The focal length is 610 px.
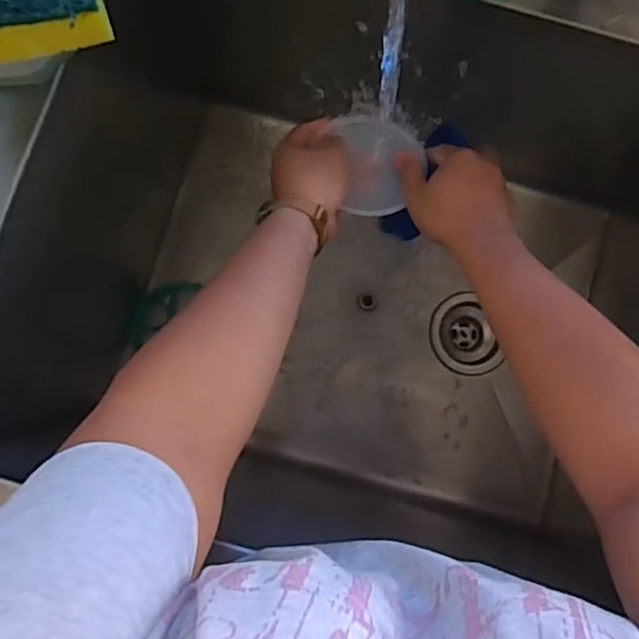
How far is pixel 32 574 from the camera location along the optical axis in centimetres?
21.9

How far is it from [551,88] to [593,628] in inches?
31.38

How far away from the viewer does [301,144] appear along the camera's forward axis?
0.53 metres

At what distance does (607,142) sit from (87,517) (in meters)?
0.85

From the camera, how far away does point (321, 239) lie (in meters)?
0.49

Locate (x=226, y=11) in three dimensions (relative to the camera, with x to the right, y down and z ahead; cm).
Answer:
(-12.1, -40.8, 76.9)

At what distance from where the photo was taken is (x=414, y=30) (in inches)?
21.31

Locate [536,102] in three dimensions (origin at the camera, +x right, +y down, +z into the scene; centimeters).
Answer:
(32.8, -32.9, 86.9)

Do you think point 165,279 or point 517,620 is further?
point 165,279

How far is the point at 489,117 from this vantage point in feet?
3.00

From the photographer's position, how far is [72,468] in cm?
28.1

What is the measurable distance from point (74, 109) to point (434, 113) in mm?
334

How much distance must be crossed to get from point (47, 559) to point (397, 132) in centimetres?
44.2

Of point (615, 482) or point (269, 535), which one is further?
point (269, 535)

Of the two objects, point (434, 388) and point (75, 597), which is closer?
point (75, 597)

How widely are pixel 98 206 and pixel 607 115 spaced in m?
0.69

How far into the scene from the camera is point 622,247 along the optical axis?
0.82 m

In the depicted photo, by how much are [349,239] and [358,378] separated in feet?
0.63

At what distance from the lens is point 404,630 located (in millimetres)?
285

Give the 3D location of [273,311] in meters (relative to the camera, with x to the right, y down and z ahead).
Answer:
(-0.029, -0.007, 0.407)

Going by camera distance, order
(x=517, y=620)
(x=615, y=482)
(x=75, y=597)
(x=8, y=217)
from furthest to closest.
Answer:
(x=8, y=217) → (x=615, y=482) → (x=517, y=620) → (x=75, y=597)

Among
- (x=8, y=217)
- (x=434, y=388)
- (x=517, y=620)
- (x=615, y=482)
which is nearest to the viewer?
(x=517, y=620)

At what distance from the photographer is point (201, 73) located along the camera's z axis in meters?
0.80
